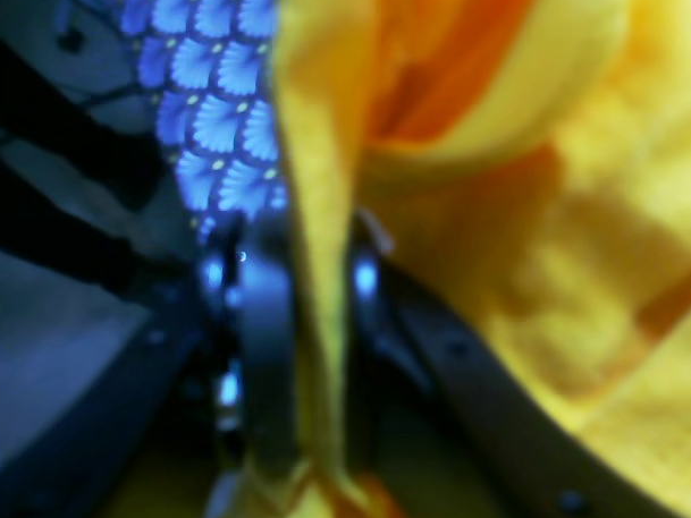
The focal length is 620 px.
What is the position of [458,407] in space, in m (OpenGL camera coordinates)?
(0.013, -0.017, -0.071)

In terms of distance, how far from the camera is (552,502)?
0.191 ft

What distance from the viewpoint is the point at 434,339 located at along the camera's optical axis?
0.084m

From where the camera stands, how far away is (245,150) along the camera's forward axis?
0.260 meters

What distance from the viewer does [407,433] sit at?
0.085m

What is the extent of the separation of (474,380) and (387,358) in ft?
0.043

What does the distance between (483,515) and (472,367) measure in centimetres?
1.9

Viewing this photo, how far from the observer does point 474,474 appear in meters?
0.066

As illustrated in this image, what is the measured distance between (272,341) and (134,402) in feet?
0.085

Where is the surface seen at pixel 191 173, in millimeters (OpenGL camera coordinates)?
(-67, 36, -268)

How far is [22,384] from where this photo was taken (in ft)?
4.608

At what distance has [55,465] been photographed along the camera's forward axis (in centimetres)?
6.1

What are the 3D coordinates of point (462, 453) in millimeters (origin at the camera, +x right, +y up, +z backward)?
(13, -22, -68)

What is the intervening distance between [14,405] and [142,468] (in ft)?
5.143

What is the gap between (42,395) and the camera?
1.373 metres

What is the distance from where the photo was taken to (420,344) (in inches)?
3.26
